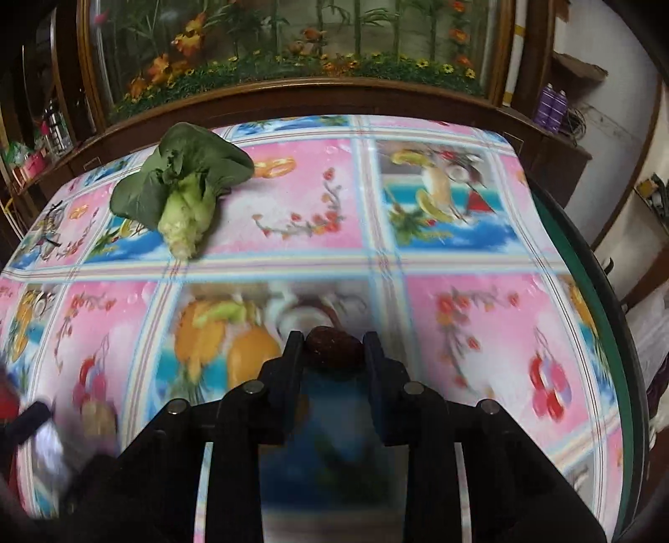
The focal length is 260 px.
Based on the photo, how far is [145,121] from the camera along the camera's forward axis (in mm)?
704

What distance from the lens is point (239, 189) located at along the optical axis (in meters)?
0.202

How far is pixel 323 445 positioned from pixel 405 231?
14.3 cm

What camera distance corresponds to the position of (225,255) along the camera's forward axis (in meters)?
0.160

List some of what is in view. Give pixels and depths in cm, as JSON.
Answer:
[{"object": "fruit-print tablecloth", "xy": [460, 250], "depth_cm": 16.5}, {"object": "small dark brown fruit", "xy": [333, 353], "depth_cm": 11.5}, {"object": "flower display", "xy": [292, 62], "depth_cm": 68.5}]

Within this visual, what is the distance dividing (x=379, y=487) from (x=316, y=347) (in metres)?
0.072

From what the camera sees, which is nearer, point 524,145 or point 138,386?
point 138,386

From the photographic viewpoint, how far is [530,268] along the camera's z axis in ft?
0.510

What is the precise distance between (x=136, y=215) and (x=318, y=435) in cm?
20.8

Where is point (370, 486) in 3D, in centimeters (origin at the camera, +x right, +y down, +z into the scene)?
(1.6, 8.8, 8.0)

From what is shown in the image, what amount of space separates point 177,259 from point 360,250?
0.125 meters

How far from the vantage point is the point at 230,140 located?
22.3 cm

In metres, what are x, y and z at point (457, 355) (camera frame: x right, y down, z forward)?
(0.065, 0.042, 0.118)

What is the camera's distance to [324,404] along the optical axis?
105 mm

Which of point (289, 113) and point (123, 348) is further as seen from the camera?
point (289, 113)

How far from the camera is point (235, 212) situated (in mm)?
188

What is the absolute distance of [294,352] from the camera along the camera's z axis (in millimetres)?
101

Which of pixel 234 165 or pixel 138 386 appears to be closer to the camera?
pixel 138 386
